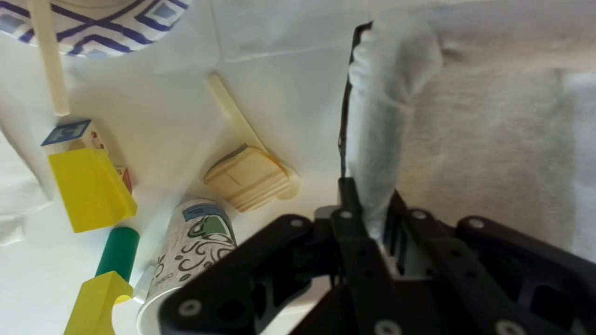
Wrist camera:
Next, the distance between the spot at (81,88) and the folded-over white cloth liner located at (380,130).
About 238mm
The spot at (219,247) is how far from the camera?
About 286mm
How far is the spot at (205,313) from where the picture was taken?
About 81mm
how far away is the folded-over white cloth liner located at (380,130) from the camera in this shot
About 135mm
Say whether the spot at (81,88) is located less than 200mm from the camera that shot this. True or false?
False
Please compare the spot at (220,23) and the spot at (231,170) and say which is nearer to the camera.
The spot at (220,23)
